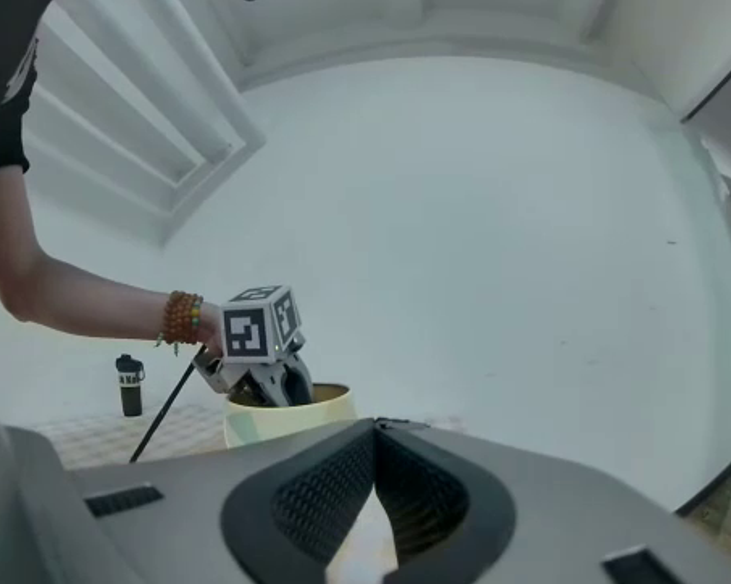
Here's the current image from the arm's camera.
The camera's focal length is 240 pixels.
Query: Please report the distance between the lens and the spot at pixel x=362, y=266. In centimeters, please. Roughly is fine.
Result: 79cm
Query: Please report the distance between the lens and the spot at pixel x=254, y=146. In centimeters, please. Roughly is fine.
Result: 98cm
Query: Please report the distance between the lens and the spot at pixel x=318, y=399. In centimeters, please. Roughly is fine.
Result: 39cm
